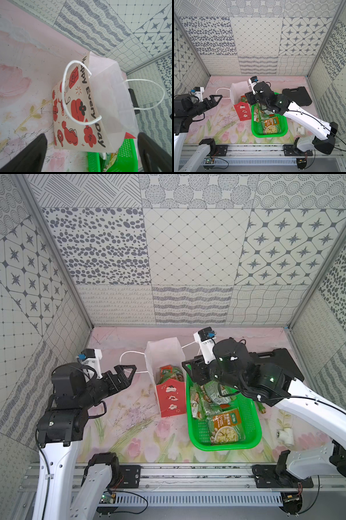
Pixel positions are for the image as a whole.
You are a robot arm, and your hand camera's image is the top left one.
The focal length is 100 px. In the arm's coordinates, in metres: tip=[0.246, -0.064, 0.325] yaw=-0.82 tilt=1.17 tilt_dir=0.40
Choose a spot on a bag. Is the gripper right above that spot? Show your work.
Bag: pixel (83, 107)
Where the gripper would land: (27, 146)
Gap right in the picture ≈ 0.054 m
Gap up in the picture ≈ 0.070 m
Picture right, in the arm's axes = (cos(yaw), sin(yaw)) = (cos(-0.82), sin(-0.82)) = (0.682, -0.731)
Picture up, in the arm's axes = (-sin(yaw), cos(yaw)) = (0.731, 0.682)
Move = gap right × picture right + gap up × picture up = 0.054 × (0.682, -0.731) + 0.070 × (0.731, 0.682) = (0.088, 0.008) m
Target = tip + move = (0.246, -0.064) + (0.088, 0.008) = (0.334, -0.056) m
Distance to move = √(0.088² + 0.008²) = 0.088 m
Lined up (within 0.02 m)? 0.088 ≥ 0.02, so no
